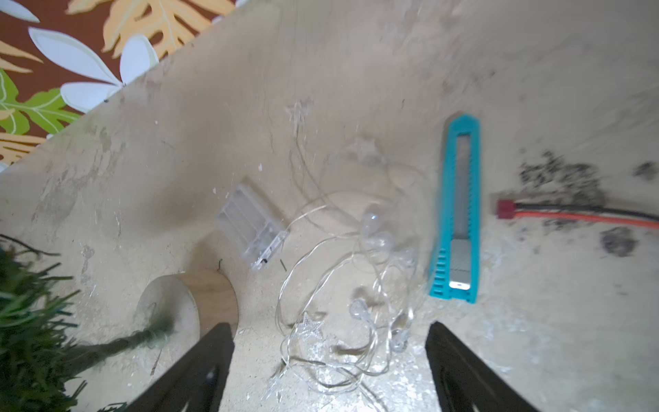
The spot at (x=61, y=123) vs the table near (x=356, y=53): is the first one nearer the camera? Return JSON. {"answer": false}
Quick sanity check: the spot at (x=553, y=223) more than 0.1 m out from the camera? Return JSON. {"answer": true}
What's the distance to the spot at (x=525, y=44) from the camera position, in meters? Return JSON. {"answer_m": 0.193}
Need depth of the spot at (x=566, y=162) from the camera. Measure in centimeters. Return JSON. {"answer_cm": 17.4}
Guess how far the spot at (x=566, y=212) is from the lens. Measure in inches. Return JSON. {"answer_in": 6.4}
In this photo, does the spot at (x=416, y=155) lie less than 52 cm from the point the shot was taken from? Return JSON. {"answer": true}
